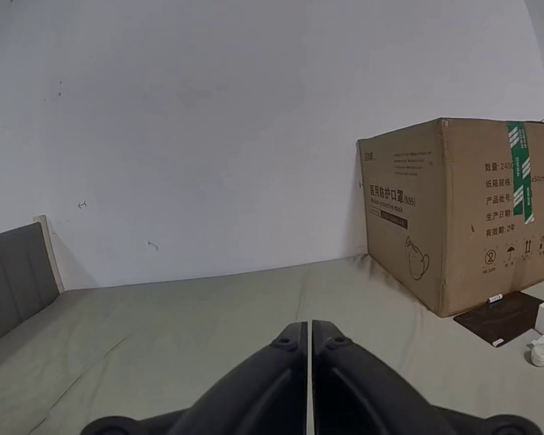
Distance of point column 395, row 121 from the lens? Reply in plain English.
Point column 395, row 121 appears at a camera distance of 1.111 m.

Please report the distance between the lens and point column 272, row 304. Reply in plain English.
By my estimate, point column 272, row 304 is 0.845 m from the camera.

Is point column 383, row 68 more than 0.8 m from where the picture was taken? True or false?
True

